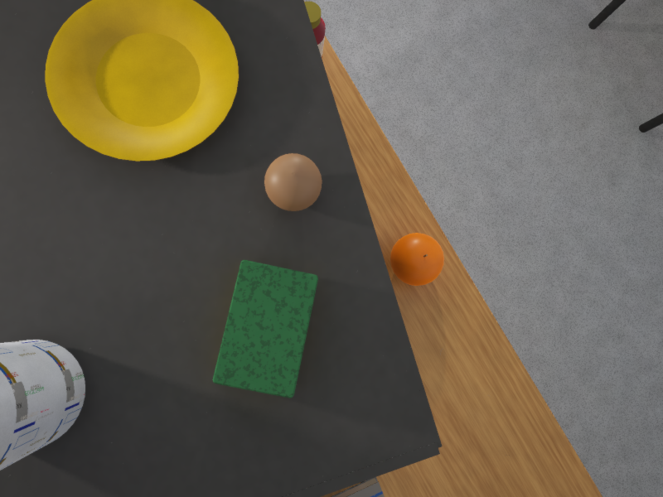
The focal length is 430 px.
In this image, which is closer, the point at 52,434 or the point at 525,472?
the point at 52,434

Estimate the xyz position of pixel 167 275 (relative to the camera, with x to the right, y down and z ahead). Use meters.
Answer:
(-0.124, 0.020, 0.322)

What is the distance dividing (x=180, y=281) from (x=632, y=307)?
1405 mm

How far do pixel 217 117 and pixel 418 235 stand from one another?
316 mm

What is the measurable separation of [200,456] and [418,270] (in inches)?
13.19

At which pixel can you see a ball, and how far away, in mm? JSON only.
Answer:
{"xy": [292, 182], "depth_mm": 298}

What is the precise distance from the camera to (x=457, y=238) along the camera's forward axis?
1258mm

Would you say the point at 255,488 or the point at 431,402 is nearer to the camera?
the point at 255,488

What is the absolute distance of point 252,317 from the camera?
297 millimetres

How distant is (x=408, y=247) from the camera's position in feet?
1.789

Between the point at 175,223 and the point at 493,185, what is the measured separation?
115.6cm

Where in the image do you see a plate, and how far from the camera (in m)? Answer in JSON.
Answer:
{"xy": [142, 76], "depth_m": 0.338}

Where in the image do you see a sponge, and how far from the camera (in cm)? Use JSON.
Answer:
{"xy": [266, 329], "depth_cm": 29.7}

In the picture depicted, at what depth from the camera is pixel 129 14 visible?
1.108ft

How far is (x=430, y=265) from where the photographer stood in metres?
0.541

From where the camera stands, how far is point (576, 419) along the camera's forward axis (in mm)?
1212

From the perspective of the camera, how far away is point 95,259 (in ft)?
1.045

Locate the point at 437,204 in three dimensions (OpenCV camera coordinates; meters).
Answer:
(0.315, -0.132, 1.268)

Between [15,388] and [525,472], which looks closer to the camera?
[15,388]

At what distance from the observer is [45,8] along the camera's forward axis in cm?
34.3
